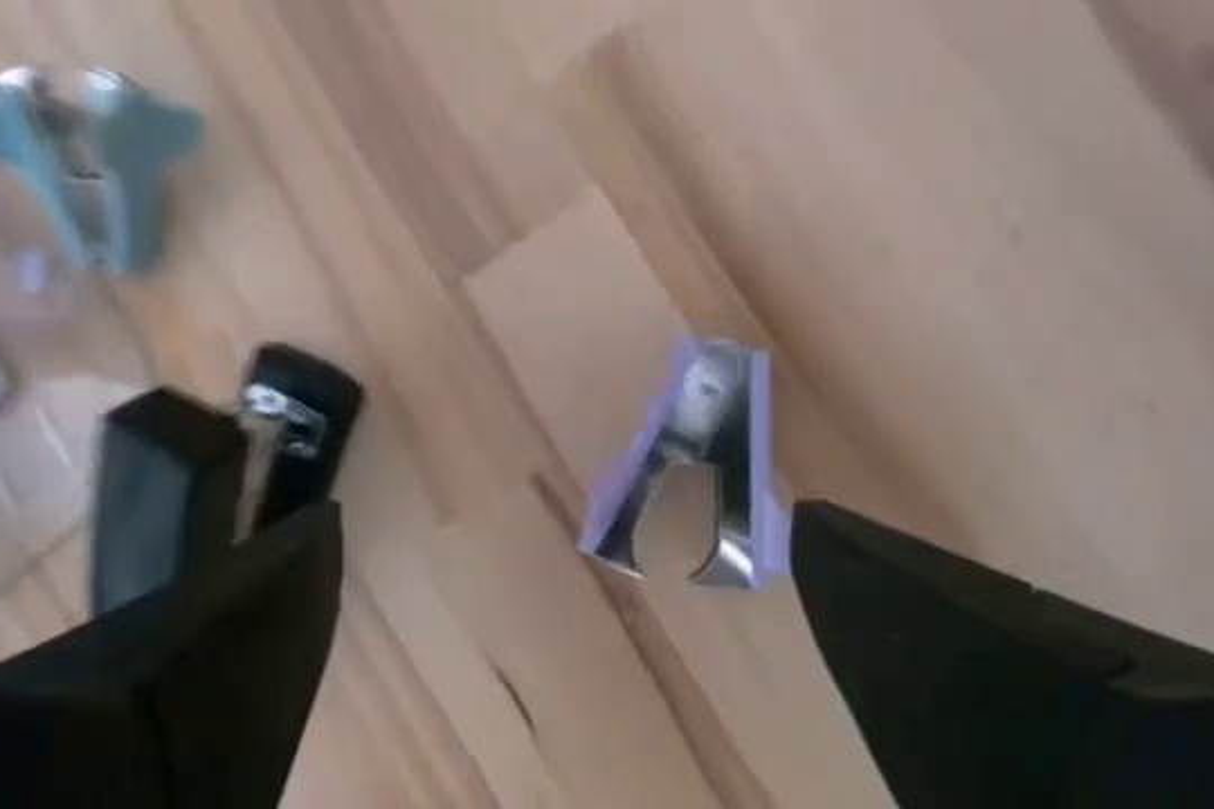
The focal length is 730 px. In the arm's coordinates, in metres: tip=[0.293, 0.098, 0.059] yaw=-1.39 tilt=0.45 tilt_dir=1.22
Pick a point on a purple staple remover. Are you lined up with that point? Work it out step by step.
Purple staple remover: pixel (711, 416)
Going straight down, the gripper lands at: (655, 467)
Error right in the image ≈ 0.011 m
Error up in the image ≈ 0.012 m
Image right, in the arm's axes = (cos(yaw), sin(yaw)) = (cos(-1.39), sin(-1.39)) = (0.180, -0.984)
Image up, in the arm's axes = (-sin(yaw), cos(yaw)) = (0.984, 0.180)
Move = error right × image right + error up × image up = 0.011 × (0.180, -0.984) + 0.012 × (0.984, 0.180) = (0.014, -0.009) m
New position = tip + move = (0.293, 0.098) + (0.014, -0.009) = (0.307, 0.089) m
Length of the move = √(0.014² + (-0.009)²) = 0.017 m
Lined up (within 0.02 m)? 0.017 < 0.02, so yes
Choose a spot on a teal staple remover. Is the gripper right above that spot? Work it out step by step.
Teal staple remover: pixel (127, 131)
Going straight down, the gripper lands at: (655, 467)
Error right in the image ≈ -0.134 m
Error up in the image ≈ 0.083 m
Image right, in the arm's axes = (cos(yaw), sin(yaw)) = (cos(-1.39), sin(-1.39)) = (0.180, -0.984)
Image up, in the arm's axes = (-sin(yaw), cos(yaw)) = (0.984, 0.180)
Move = error right × image right + error up × image up = -0.134 × (0.180, -0.984) + 0.083 × (0.984, 0.180) = (0.058, 0.147) m
New position = tip + move = (0.293, 0.098) + (0.058, 0.147) = (0.351, 0.245) m
Length of the move = √(0.058² + 0.147²) = 0.158 m
Lined up (within 0.02 m)? 0.158 ≥ 0.02, so no
